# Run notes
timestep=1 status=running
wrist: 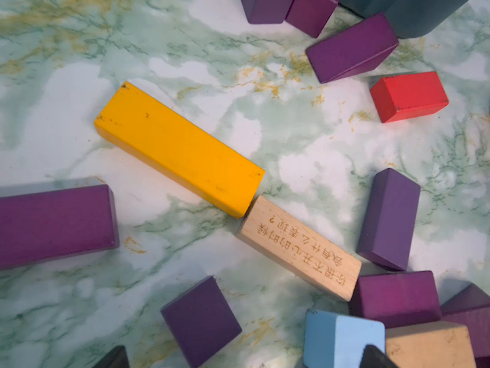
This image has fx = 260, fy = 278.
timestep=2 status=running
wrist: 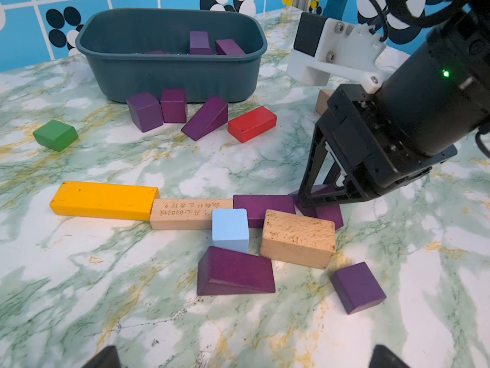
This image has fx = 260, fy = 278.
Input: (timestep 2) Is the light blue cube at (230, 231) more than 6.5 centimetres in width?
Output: no
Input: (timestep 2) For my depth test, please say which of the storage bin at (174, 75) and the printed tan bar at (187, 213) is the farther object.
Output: the storage bin
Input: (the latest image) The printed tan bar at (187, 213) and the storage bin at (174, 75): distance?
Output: roughly 19.1 centimetres
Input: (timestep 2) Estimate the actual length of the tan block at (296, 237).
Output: roughly 5.9 centimetres
